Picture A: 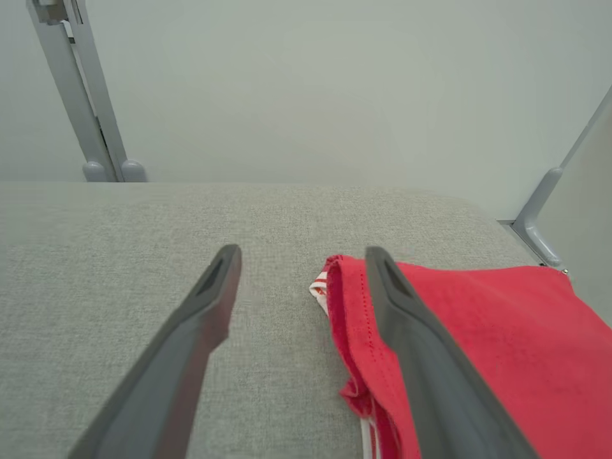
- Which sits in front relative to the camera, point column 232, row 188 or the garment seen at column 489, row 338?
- The garment seen at column 489, row 338.
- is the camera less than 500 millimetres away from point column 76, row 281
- Yes.
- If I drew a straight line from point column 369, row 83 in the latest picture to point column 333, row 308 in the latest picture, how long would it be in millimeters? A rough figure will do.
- 496 millimetres.
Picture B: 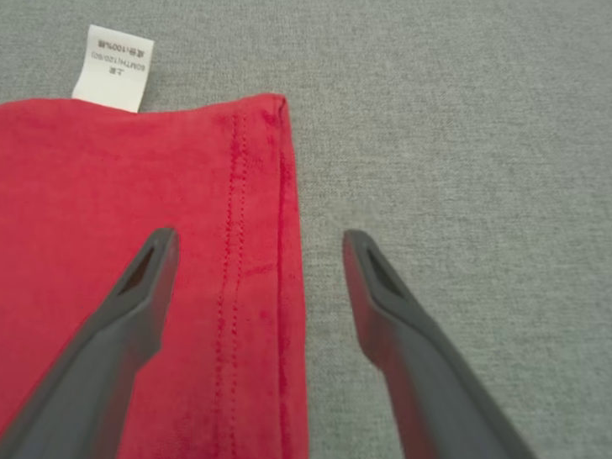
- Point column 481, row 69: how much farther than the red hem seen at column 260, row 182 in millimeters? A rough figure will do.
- 48 millimetres.
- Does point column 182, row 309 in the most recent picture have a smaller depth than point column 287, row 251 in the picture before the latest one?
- Yes.
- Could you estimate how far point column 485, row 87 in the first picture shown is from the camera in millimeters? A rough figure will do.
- 600 millimetres.
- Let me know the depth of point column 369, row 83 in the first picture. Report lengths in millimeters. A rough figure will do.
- 563 millimetres.
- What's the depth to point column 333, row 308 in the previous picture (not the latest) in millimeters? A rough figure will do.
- 185 millimetres.
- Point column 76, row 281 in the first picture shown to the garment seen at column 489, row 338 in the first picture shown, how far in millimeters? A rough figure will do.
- 262 millimetres.
